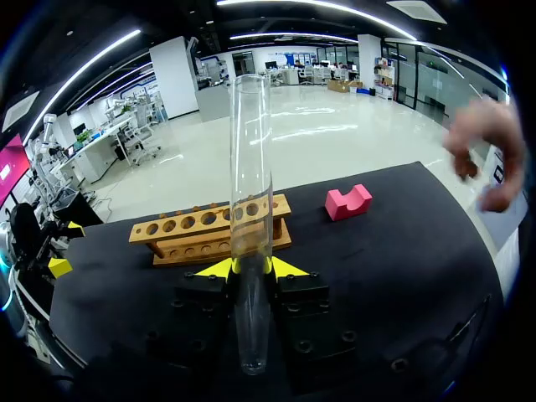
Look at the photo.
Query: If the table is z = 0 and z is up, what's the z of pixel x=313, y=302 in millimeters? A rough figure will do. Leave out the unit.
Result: 161
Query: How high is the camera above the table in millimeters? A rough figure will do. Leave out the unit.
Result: 246
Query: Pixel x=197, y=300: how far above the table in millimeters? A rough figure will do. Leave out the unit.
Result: 169
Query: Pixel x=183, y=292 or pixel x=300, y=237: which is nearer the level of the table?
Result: pixel x=300, y=237
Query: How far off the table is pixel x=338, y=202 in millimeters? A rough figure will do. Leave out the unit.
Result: 36
